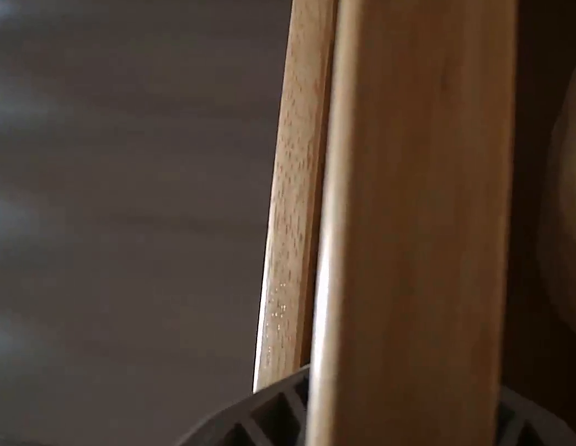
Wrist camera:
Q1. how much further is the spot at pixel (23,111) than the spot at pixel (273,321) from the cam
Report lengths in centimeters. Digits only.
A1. 101.3

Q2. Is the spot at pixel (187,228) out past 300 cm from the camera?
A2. no

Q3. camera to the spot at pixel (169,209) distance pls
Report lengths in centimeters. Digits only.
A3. 110.0

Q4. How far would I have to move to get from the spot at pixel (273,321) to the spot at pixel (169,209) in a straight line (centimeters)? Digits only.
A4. 95.6

